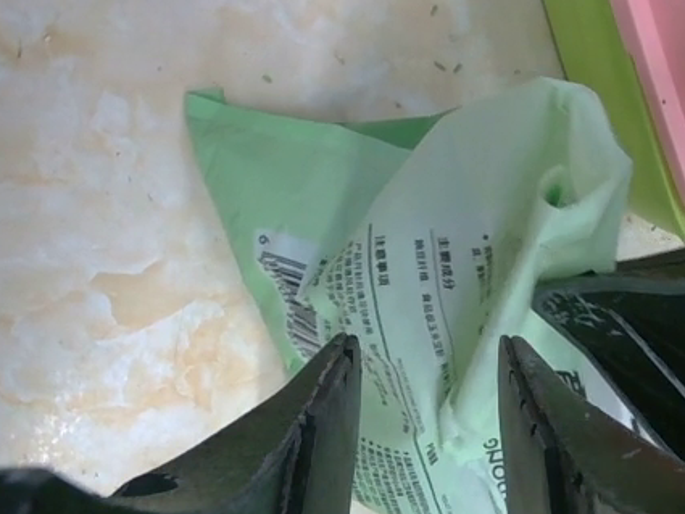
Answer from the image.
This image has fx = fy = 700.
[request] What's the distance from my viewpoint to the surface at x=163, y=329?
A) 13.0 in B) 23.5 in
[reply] A
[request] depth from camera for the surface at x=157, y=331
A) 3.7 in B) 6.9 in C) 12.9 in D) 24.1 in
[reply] C
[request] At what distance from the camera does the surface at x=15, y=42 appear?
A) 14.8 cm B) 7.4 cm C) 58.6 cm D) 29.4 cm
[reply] D
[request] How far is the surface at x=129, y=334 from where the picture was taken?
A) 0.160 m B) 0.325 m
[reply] B
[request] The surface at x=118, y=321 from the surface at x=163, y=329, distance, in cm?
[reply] 2.0 cm
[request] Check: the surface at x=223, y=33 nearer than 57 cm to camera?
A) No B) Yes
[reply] B
